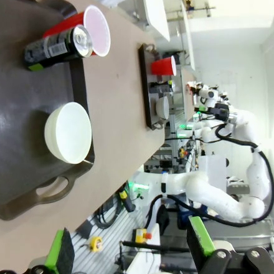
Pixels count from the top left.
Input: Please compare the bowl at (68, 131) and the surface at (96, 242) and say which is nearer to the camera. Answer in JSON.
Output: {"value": "bowl at (68, 131)"}
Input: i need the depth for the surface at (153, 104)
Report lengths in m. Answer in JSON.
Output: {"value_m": 1.053}
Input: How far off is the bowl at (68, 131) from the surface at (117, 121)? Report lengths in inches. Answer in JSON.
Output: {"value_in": 13.4}
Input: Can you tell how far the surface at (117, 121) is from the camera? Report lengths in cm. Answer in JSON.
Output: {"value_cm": 71.8}
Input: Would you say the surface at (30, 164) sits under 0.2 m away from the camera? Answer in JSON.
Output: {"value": false}
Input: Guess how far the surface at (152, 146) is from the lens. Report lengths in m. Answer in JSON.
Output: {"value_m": 1.055}
